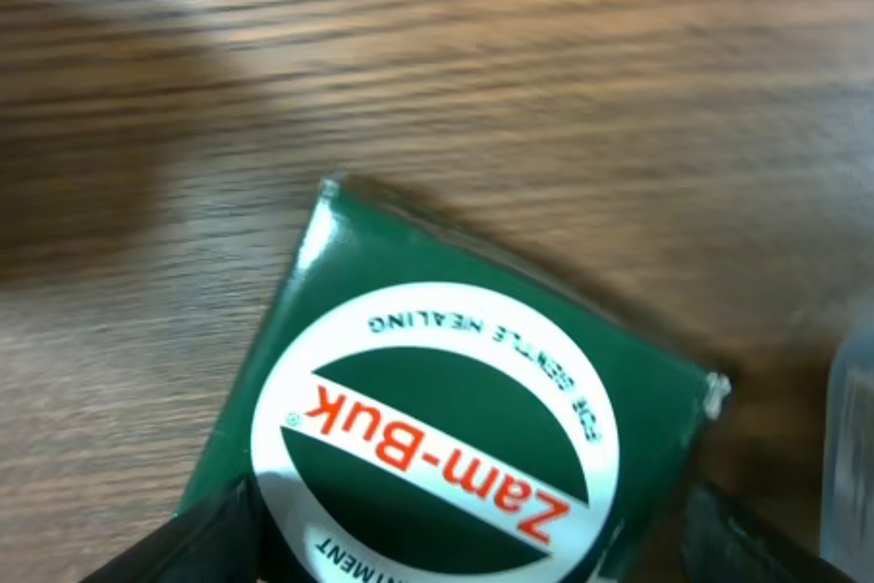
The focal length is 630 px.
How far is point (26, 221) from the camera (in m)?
0.113
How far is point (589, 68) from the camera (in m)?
0.111
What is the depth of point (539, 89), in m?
0.111
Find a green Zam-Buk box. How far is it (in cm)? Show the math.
Location: (458, 423)
Opposite edges: (252, 347), (635, 548)
Size in the image = √((635 - 252)² + (548 - 347)²) = 433 px
Physical size ≈ 6.5 cm
Depth = focal length × physical size / size in the image = 630 × 6.5 / 433 = 9.5 cm
